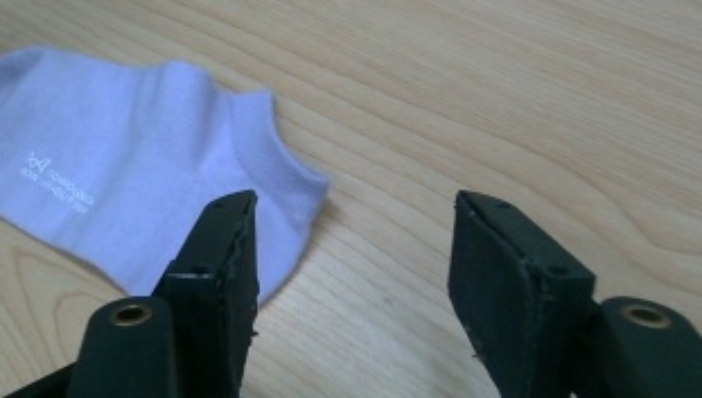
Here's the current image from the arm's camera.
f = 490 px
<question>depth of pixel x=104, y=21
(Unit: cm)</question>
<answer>23.3 cm</answer>
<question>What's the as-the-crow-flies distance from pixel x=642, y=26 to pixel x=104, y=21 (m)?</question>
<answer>0.238 m</answer>
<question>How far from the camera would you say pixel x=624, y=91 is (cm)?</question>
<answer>18.3 cm</answer>
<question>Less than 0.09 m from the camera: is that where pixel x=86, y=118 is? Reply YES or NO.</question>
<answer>NO</answer>
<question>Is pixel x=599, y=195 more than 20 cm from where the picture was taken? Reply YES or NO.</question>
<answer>NO</answer>
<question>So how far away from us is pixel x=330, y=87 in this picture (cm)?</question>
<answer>19.6 cm</answer>
